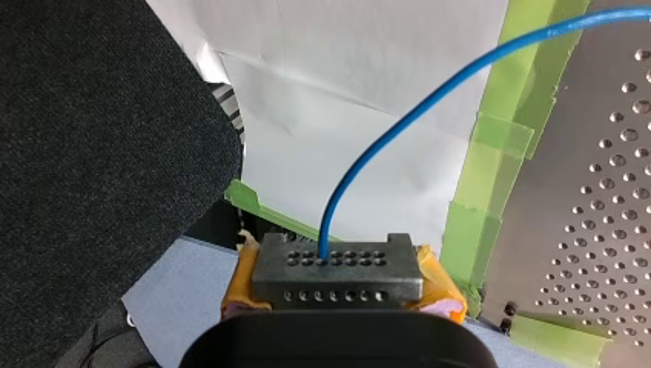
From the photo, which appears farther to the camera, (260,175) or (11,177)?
(260,175)

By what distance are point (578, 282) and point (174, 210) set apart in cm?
38.4

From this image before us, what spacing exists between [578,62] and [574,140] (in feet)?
0.178

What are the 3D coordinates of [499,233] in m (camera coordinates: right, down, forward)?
(0.144, 0.031, 0.388)

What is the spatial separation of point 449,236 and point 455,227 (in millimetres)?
16

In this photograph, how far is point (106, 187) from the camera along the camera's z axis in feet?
1.428

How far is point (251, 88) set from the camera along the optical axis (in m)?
0.479

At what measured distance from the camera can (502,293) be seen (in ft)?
1.430

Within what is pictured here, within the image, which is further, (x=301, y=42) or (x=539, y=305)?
(x=539, y=305)

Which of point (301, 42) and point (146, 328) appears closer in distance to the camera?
point (301, 42)

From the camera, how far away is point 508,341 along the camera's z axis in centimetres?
47.0

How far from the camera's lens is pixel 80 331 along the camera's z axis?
43.3 cm

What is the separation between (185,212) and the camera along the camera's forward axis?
495 mm

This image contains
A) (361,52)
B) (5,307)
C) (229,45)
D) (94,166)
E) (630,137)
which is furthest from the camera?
(229,45)

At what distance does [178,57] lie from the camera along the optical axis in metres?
0.485

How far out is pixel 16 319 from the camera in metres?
0.389

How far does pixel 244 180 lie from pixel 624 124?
40.8cm

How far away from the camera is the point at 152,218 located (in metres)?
0.470

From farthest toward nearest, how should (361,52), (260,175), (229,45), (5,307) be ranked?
(260,175) > (229,45) > (5,307) > (361,52)

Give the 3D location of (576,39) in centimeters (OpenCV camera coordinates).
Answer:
(14.0, -8.9, 26.1)

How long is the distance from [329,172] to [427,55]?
0.585 feet

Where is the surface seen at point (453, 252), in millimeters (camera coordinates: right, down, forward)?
(119, 52, 435)
